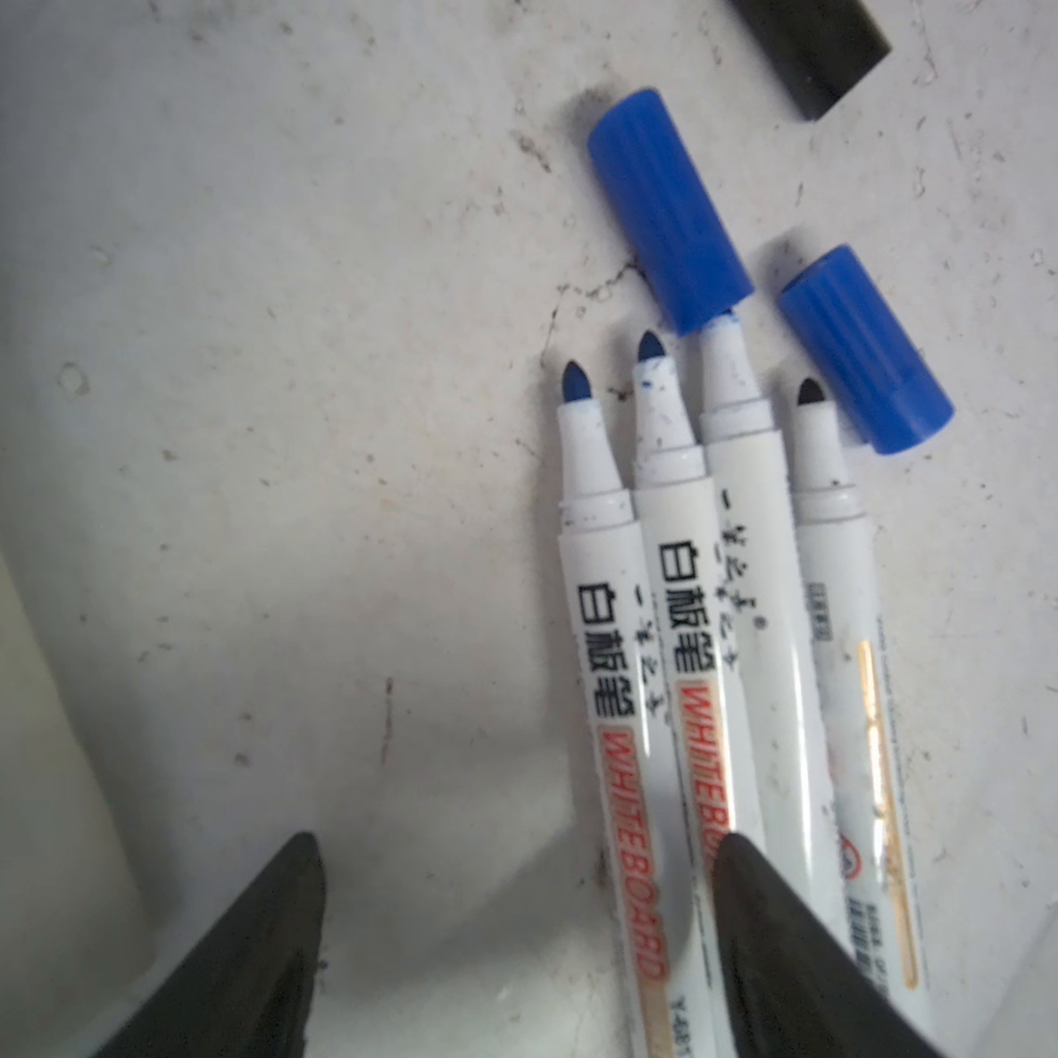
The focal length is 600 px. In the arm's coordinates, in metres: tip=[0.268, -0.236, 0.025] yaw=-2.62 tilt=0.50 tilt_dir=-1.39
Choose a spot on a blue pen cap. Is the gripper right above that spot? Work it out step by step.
Blue pen cap: pixel (668, 211)
Spot straight below the gripper: (508, 843)
Offset right in the image ≈ 0.023 m
Offset up in the image ≈ 0.098 m
Image right, in the arm's axes = (cos(yaw), sin(yaw)) = (cos(-2.62), sin(-2.62)) = (-0.867, -0.498)
Image up, in the arm's axes = (-sin(yaw), cos(yaw)) = (0.498, -0.867)
Move = offset right × image right + offset up × image up = 0.023 × (-0.867, -0.498) + 0.098 × (0.498, -0.867) = (0.029, -0.096) m
New position = tip + move = (0.268, -0.236) + (0.029, -0.096) = (0.297, -0.332) m
Length of the move = √(0.029² + (-0.096)²) = 0.100 m
Lined up (within 0.02 m)? 0.100 ≥ 0.02, so no
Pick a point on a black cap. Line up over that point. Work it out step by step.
Black cap: pixel (811, 45)
Spot straight below the gripper: (508, 843)
Offset right in the image ≈ 0.049 m
Offset up in the image ≈ 0.127 m
Image right, in the arm's axes = (cos(yaw), sin(yaw)) = (cos(-2.62), sin(-2.62)) = (-0.867, -0.498)
Image up, in the arm's axes = (-sin(yaw), cos(yaw)) = (0.498, -0.867)
Move = offset right × image right + offset up × image up = 0.049 × (-0.867, -0.498) + 0.127 × (0.498, -0.867) = (0.021, -0.135) m
New position = tip + move = (0.268, -0.236) + (0.021, -0.135) = (0.289, -0.371) m
Length of the move = √(0.021² + (-0.135)²) = 0.137 m
Lined up to begin with (within 0.02 m)? 0.137 ≥ 0.02, so no
